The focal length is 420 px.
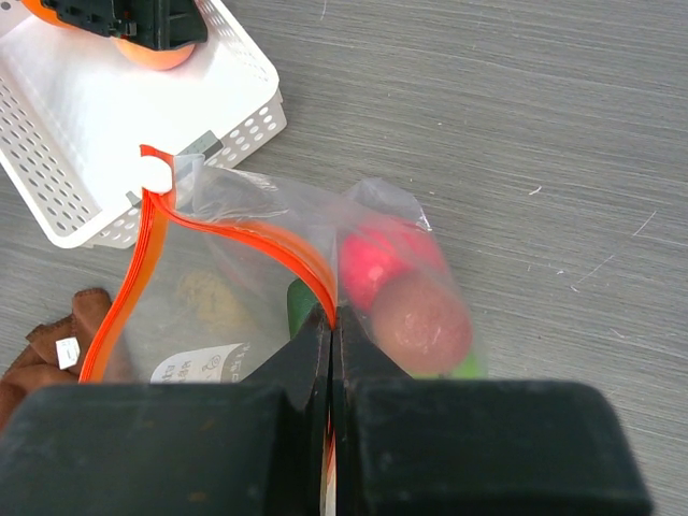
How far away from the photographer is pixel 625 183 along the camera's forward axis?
35.9cm

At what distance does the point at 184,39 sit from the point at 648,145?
16.30 inches

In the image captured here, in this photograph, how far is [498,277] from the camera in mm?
359

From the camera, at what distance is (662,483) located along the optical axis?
1.078ft

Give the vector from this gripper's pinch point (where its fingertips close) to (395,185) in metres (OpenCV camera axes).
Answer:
(0.053, -0.087, 0.227)

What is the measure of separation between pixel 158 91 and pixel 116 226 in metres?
0.155

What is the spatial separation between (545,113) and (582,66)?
0.182ft

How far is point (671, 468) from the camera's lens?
1.080 ft

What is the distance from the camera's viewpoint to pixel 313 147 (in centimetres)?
38.7

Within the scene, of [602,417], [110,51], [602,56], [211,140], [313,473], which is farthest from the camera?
[110,51]

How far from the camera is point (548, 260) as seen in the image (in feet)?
1.171

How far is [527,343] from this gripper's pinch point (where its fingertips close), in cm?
26.1

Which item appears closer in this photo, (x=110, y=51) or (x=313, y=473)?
(x=313, y=473)

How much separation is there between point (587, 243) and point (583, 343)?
84 millimetres

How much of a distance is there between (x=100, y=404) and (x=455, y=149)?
38.0 cm

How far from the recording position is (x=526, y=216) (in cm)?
36.3

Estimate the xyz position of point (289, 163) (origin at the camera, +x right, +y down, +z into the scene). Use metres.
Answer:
(-0.044, -0.091, 0.388)

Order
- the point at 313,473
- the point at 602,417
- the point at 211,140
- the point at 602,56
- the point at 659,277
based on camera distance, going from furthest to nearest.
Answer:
1. the point at 602,56
2. the point at 659,277
3. the point at 211,140
4. the point at 313,473
5. the point at 602,417

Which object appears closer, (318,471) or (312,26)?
(318,471)

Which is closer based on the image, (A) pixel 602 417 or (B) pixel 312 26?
(A) pixel 602 417

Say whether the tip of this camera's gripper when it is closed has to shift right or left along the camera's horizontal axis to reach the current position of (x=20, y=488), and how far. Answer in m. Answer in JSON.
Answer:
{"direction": "left", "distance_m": 0.021}

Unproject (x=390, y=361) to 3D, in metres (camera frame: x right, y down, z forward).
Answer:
(0.012, 0.022, 0.093)

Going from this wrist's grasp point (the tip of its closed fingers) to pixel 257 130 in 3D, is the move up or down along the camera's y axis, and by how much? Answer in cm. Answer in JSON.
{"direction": "up", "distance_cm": 12.9}

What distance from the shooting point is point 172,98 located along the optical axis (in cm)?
40.2

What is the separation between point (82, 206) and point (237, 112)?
0.603ft

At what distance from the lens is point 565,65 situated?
376 mm

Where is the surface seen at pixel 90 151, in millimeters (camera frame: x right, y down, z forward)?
(-239, -108, 403)
